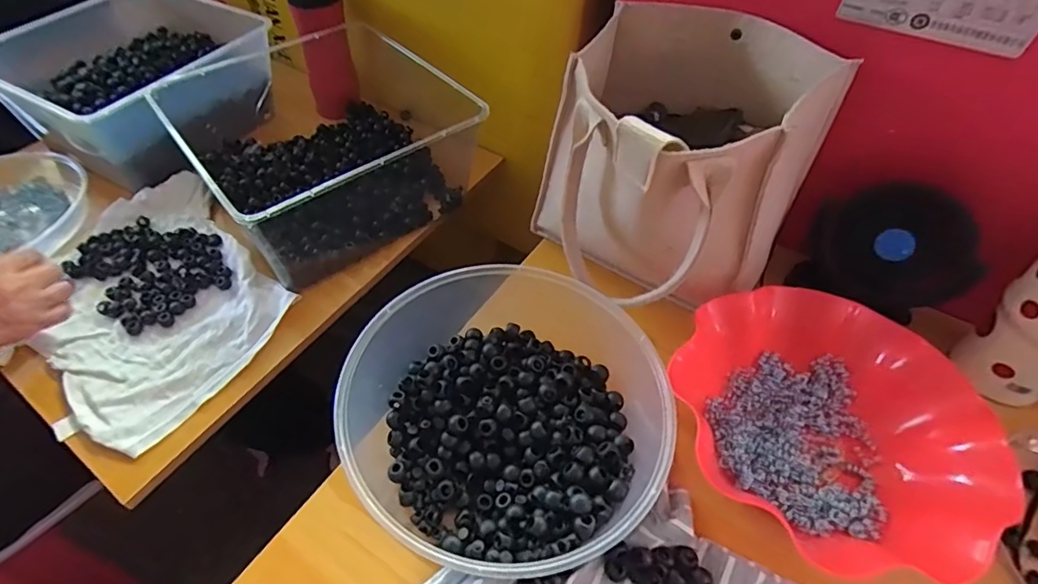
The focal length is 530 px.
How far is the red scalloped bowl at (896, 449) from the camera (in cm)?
42.1
